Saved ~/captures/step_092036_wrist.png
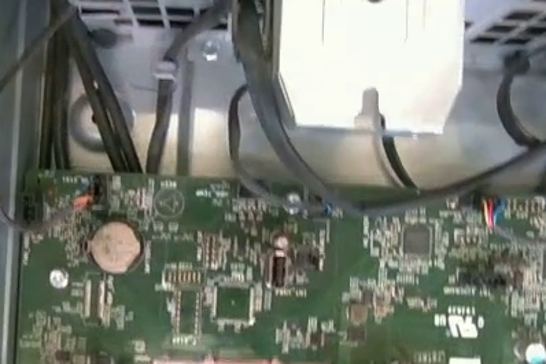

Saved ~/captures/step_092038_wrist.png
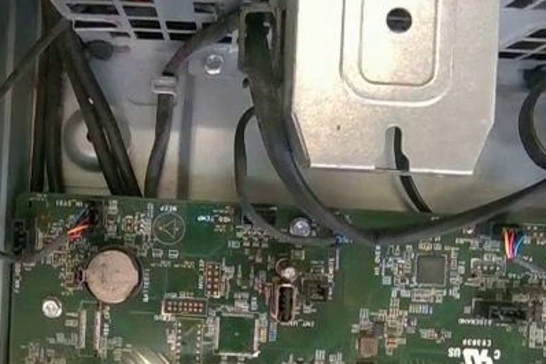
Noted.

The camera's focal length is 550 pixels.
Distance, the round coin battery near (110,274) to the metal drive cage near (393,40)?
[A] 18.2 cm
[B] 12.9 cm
B
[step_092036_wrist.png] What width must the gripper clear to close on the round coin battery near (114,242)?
2.0 cm.
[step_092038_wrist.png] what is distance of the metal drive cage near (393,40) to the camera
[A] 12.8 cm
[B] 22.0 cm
A
